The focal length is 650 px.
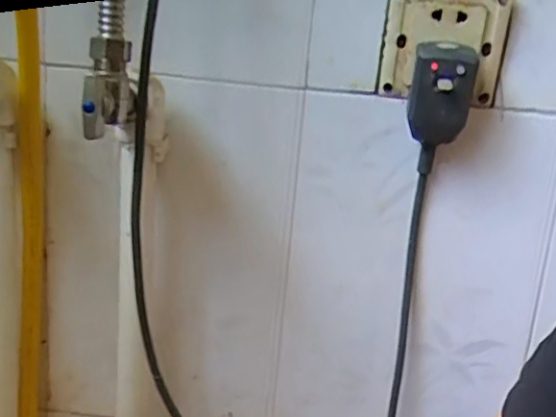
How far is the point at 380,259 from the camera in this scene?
0.518 meters

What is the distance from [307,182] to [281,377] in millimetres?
170

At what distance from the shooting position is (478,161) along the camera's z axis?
0.486 m

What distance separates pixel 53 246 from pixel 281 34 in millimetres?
254

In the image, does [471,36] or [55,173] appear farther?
[55,173]

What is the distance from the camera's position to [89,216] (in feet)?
1.784

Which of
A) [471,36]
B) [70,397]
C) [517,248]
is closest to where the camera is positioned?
[471,36]

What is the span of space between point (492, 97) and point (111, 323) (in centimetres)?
37.5

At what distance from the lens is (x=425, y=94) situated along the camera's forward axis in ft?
1.436

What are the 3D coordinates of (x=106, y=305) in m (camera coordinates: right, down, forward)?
(-0.152, 0.086, 0.581)

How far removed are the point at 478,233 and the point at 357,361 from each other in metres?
0.149

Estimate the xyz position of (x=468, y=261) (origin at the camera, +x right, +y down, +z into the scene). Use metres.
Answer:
(0.147, 0.041, 0.499)

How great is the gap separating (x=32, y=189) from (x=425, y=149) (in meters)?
0.300

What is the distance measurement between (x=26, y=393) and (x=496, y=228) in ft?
1.333

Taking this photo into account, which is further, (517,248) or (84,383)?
(84,383)

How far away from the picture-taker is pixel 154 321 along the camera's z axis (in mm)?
526

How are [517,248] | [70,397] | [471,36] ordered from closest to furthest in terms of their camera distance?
[471,36] → [517,248] → [70,397]

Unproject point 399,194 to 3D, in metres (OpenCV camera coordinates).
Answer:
(0.094, -0.011, 0.499)

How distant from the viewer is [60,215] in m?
0.532

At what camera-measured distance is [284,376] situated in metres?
0.545

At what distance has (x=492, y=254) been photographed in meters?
0.500

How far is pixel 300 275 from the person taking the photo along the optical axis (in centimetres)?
52.0

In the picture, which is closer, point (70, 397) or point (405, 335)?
point (405, 335)
